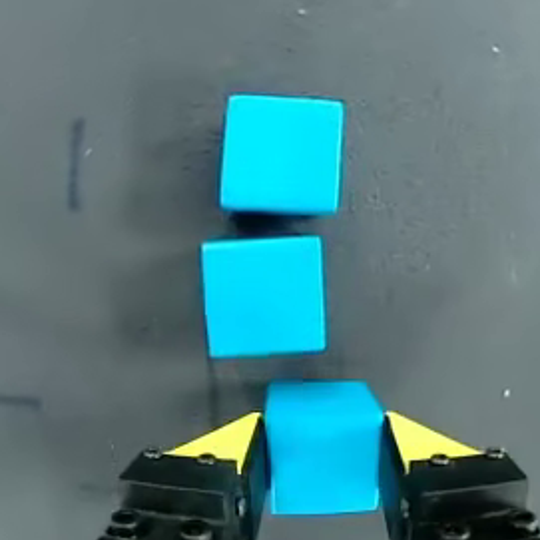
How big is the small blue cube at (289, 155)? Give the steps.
True span: about 3.0 cm
Endpoints: (224, 152), (340, 159)
Span in pixels = sqrt((340 - 224)^2 + (159 - 152)^2) = 116 px
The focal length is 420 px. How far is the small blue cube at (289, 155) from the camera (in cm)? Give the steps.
Distance from the camera = focal length * true span / span in pixels = 420 * 3.0 / 116 = 10.9 cm
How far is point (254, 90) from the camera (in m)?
0.131
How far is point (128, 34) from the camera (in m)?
0.124
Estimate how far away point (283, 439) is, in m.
0.100
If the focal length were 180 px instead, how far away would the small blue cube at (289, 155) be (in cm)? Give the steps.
Distance from the camera = focal length * true span / span in pixels = 180 * 3.0 / 116 = 4.7 cm
